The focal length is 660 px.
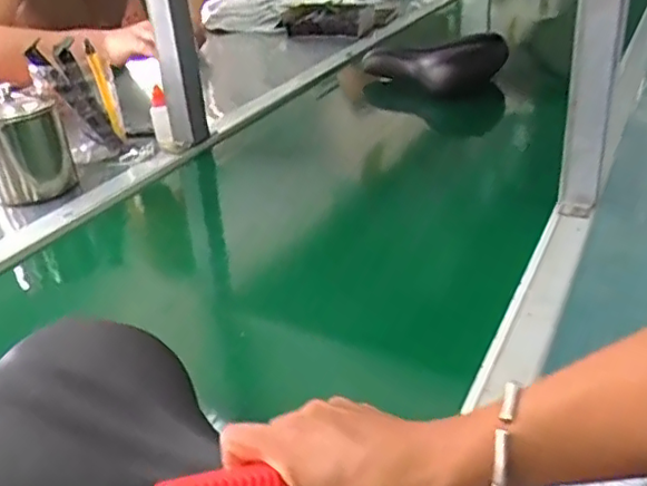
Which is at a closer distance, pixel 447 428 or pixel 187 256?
pixel 447 428

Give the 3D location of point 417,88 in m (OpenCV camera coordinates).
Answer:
(0.161, -0.266, 1.144)

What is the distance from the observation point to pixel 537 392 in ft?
0.987

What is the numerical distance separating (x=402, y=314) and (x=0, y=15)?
3.542 feet

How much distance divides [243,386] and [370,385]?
0.682ft

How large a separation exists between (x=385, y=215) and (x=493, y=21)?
121.7cm

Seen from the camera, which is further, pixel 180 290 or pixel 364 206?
pixel 364 206

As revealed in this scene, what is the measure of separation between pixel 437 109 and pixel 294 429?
90.7 centimetres

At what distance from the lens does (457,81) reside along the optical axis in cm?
110.5

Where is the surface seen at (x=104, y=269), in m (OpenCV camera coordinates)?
(-0.332, 0.040, 0.999)

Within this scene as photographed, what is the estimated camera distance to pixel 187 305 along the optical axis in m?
1.073

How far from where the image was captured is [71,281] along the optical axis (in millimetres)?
938

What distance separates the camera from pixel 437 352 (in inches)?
64.70

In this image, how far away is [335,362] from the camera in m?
1.072

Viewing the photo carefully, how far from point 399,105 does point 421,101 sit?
2.69 inches

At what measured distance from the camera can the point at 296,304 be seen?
1.733m

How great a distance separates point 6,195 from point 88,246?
0.158 meters

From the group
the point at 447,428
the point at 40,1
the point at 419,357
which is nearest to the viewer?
the point at 447,428

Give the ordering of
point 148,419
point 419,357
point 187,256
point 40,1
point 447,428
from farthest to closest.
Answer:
point 419,357 → point 40,1 → point 187,256 → point 148,419 → point 447,428

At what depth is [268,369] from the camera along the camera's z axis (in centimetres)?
109.1

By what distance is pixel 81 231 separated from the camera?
968 millimetres

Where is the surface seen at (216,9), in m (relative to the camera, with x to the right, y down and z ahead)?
(-0.286, -0.624, 1.771)
